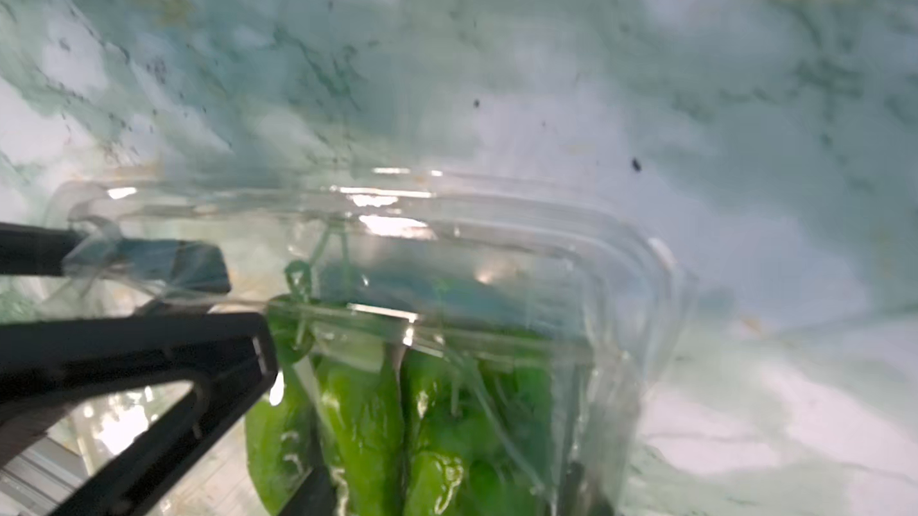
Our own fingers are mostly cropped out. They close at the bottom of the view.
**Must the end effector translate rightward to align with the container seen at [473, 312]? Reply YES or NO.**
YES

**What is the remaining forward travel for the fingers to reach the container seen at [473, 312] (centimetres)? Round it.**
4cm

